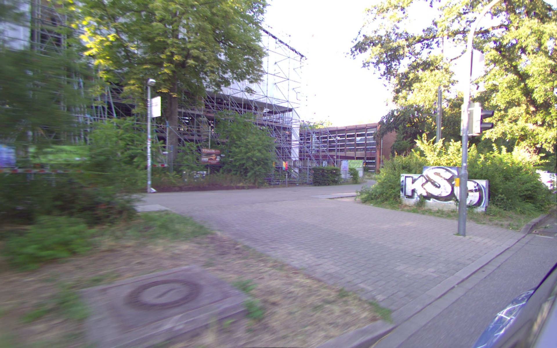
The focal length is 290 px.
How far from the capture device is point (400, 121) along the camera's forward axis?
125 ft

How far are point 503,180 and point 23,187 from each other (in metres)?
12.2

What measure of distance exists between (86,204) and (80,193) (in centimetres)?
28

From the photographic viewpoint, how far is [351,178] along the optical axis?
85.0ft

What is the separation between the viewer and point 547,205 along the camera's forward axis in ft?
34.4

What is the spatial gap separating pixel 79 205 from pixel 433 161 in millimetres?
11907

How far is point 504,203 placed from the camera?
9.28m

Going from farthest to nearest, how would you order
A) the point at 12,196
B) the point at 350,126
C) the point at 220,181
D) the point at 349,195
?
the point at 350,126, the point at 220,181, the point at 349,195, the point at 12,196

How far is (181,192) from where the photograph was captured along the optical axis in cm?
1217

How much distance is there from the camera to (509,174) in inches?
424

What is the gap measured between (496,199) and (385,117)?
1297 inches

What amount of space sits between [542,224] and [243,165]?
12619mm

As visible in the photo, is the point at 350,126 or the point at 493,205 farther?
the point at 350,126

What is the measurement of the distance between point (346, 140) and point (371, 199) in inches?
1581

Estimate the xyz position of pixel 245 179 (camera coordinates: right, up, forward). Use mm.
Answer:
(-1591, -477, 15827)

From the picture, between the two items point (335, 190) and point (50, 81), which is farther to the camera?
point (335, 190)

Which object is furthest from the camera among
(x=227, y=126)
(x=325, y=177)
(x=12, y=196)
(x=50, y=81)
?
(x=325, y=177)

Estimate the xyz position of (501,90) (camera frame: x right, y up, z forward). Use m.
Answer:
(10.32, 3.51, 13.13)

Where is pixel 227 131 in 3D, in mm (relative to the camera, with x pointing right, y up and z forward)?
(-3229, 2570, 19515)

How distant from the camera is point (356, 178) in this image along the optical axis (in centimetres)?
2295

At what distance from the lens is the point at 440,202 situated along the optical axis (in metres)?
10.0

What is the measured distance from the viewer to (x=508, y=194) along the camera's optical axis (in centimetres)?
938

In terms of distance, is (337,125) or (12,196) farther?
(337,125)
